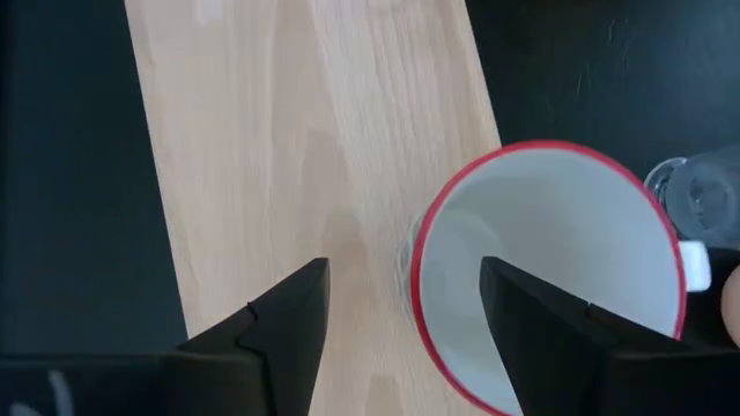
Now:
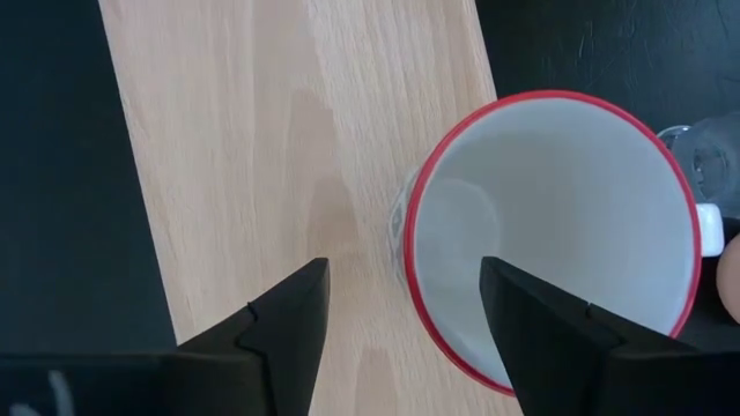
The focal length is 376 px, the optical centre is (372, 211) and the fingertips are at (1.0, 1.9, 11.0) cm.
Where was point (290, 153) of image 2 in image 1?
[304, 188]
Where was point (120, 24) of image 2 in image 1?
[153, 70]
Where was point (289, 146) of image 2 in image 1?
[303, 181]
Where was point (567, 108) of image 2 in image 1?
[560, 157]
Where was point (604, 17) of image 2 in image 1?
[601, 60]
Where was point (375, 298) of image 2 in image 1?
[383, 326]
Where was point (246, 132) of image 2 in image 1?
[264, 168]
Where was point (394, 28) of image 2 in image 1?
[402, 73]
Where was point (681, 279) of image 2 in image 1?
[670, 301]
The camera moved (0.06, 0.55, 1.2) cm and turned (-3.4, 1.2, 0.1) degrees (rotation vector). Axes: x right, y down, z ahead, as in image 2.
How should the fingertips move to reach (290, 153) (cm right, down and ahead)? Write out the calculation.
Same point in image 1: (304, 188)
Lens distortion: small, but the point shifts too little to triangulate reliably
Depth by eye ≈ 19.9 cm
Right of the camera = (x − centre x) × depth / focal length = (290 − 372) × 19.9 / 376 = -4.3 cm
Down from the camera = (y − centre y) × depth / focal length = (153 − 211) × 19.9 / 376 = -3.1 cm
Offset = (right, down, depth) − fingertips = (-4.3, -3.1, 19.9) − (1.0, 1.9, 11.0) = (-5.3, -5.0, 8.9) cm
Between the fingers? no
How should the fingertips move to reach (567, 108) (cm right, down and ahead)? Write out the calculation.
Same point in image 1: (560, 157)
Lens distortion: small
Without the rotation = (560, 157) rotated by (3.4, -1.2, -0.1) degrees = (552, 134)
Parallax in y = 134 − 108 = 26 px
Pixels from centre = 134 − 211 = -77 px
Depth = (focal length × move down − pixels from centre × move ahead) / parallax = (376 × 0.55 − (-77) × 1.2) / 26 = (206.8 − (-92.4)) / 26 = 299.2 / 26 = 11.5 cm
Right of the camera = (x − centre x) × depth / focal length = (567 − 372) × 11.5 / 376 = 6.0 cm
Down from the camera = (y − centre y) × depth / focal length = (108 − 211) × 11.5 / 376 = -3.2 cm
Offset = (right, down, depth) − fingertips = (6.0, -3.2, 11.5) − (1.0, 1.9, 11.0) = (5.0, -5.1, 0.5) cm
Between the fingers? no
